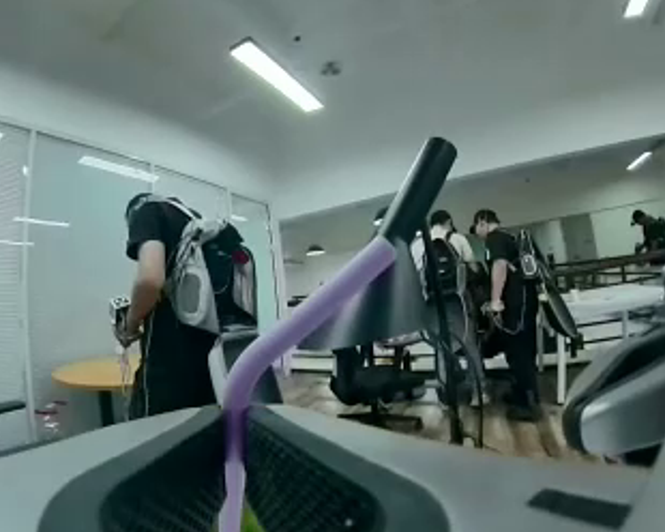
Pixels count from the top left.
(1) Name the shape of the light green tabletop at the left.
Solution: It's round, but orange-brown, not light green.
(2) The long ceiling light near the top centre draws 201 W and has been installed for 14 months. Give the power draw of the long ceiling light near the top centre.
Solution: 201 W
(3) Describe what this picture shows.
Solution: A bent purple tube rises in the foreground of an indoor room where several people in dark clothes, some wearing backpacks, stand near tables under ceiling lights.
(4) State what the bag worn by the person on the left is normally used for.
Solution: It is used for carrying belongings on a person's back.
(5) which is deeper the purple straw @ x=279, y=331 or pixel x=241, y=5
Solution: My answer is pixel x=241, y=5.
